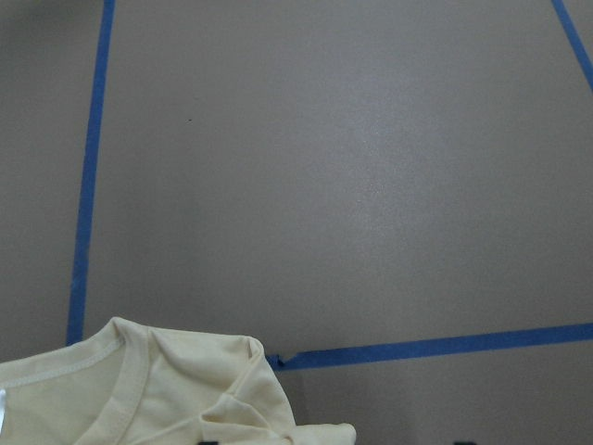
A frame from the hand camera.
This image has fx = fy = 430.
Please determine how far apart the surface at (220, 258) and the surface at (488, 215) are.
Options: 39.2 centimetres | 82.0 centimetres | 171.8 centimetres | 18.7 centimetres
18.7 centimetres
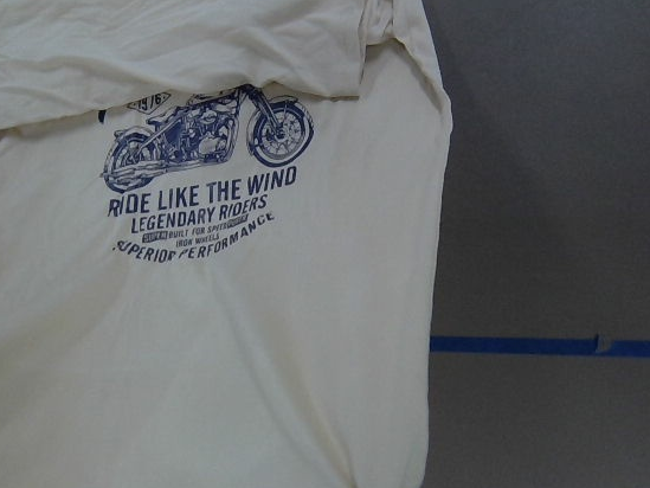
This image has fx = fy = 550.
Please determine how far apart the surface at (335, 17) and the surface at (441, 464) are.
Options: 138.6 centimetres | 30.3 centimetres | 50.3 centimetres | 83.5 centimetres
30.3 centimetres
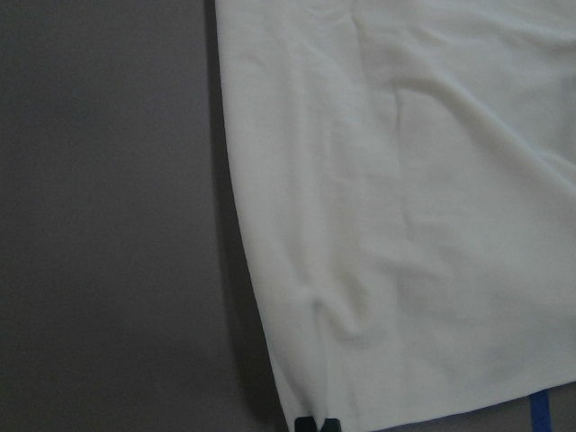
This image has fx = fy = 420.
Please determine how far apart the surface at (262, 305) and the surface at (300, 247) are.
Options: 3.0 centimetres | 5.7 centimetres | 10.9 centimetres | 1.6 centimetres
3.0 centimetres
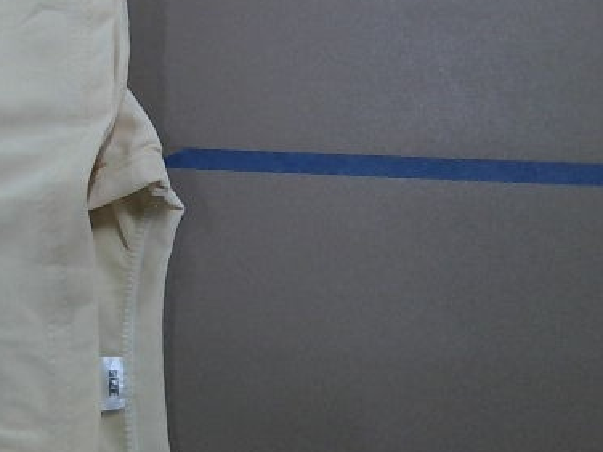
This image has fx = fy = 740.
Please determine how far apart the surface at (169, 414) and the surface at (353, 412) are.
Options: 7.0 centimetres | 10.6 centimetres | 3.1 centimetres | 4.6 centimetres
7.0 centimetres
